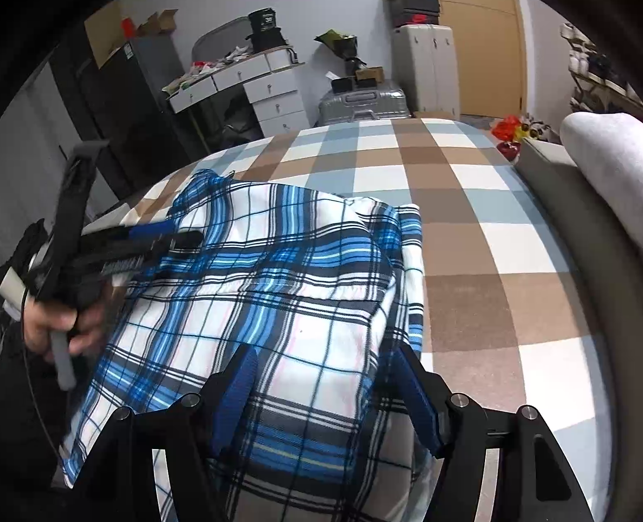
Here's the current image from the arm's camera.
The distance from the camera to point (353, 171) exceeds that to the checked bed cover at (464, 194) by 0.074 metres.
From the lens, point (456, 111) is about 1.224 metres away.
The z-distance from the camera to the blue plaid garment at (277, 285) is 0.150 metres.
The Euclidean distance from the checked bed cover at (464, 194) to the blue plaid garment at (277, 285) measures 0.221 metres.
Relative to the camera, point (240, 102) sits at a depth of 1.591 metres.
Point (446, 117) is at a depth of 1.141 metres.
